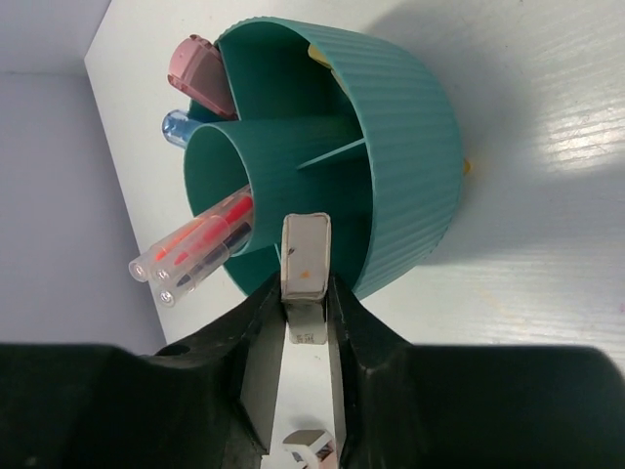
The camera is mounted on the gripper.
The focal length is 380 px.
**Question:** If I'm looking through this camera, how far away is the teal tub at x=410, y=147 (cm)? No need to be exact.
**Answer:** 16 cm.

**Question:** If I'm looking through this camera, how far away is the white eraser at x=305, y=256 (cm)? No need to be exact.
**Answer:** 13 cm.

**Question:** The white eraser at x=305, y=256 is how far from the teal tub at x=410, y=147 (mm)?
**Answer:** 64 mm.

